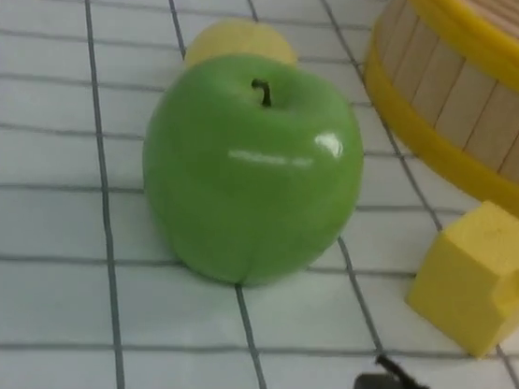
**Question:** Based on real dimensions, which is larger, the green apple or the yellow cube at [486, 271]?
**Answer:** The green apple.

**Question:** one word, left or right: which side of the yellow cube at [486, 271] is the yellow bun on in the picture?
**Answer:** Left.

**Question:** Horizontally in the image, is the green apple on the left or the right of the yellow cube at [486, 271]?
**Answer:** Left.

**Question:** Measured from the green apple, is the yellow bun up or down in the camera frame?
**Answer:** Up.

**Question:** Which way in the image, up or down, should the robot move the yellow bun to put it at the yellow cube at [486, 271]?
**Answer:** Down.

